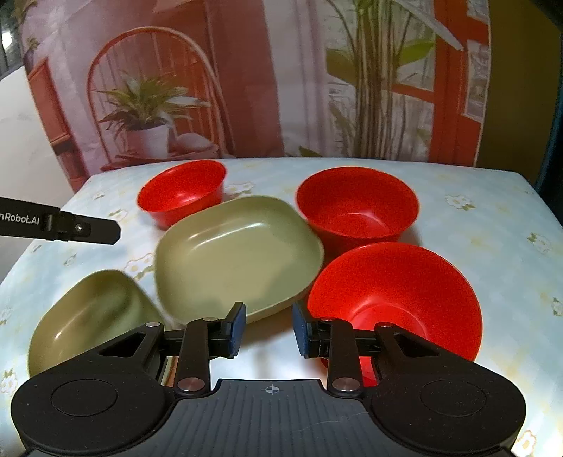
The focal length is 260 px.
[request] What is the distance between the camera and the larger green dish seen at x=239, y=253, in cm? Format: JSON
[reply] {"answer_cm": 26.8}
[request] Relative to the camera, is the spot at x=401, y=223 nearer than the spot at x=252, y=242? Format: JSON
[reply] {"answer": true}
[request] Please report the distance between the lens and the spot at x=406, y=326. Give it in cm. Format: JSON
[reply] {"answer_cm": 17.8}
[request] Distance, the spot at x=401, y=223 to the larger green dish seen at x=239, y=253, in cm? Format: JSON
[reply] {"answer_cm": 16.4}
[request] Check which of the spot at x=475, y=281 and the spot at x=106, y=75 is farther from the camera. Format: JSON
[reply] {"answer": "spot at x=106, y=75"}
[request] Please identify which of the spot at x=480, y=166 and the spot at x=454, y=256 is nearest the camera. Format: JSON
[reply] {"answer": "spot at x=454, y=256"}
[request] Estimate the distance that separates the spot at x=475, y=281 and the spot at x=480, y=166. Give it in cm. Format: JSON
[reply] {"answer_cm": 33.1}
